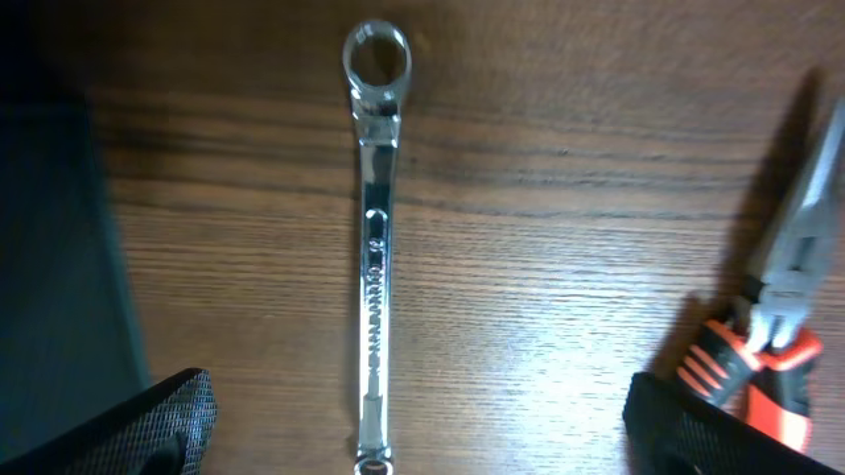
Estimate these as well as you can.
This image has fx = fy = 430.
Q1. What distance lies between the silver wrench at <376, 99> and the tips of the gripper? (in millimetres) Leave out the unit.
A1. 75

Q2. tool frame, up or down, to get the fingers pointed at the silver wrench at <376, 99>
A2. up

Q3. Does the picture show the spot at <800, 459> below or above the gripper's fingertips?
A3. below

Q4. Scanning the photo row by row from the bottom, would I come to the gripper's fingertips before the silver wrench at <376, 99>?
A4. yes

